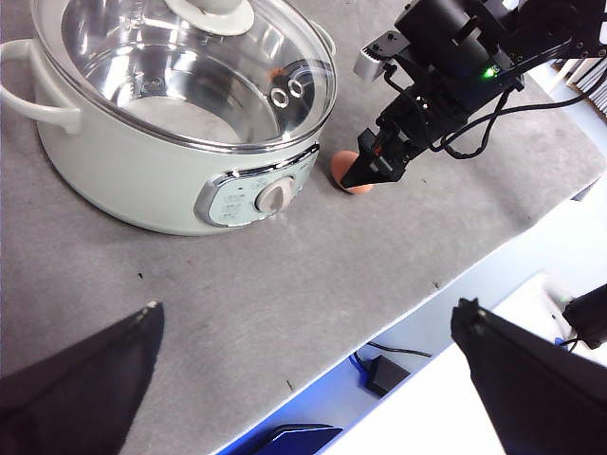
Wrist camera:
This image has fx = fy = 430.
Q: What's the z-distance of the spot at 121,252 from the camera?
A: 14.7 inches
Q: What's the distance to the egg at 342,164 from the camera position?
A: 20.4 inches
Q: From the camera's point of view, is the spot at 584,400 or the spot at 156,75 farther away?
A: the spot at 156,75
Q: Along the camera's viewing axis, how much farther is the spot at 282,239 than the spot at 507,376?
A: 13.6 inches
